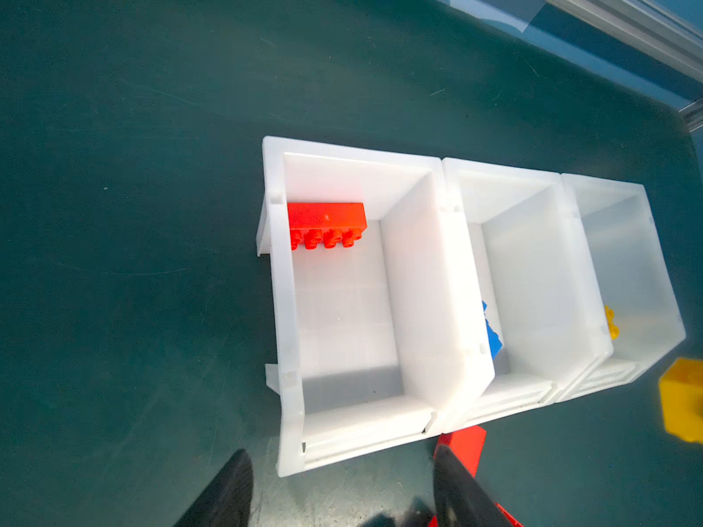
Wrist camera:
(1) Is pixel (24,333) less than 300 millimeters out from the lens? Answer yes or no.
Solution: yes
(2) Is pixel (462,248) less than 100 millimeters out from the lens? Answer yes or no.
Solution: no
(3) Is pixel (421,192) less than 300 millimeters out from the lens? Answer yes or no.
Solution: yes
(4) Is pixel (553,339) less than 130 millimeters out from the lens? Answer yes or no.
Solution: no
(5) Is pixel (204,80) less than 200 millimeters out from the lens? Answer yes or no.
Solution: no
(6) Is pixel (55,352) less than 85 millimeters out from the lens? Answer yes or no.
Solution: no
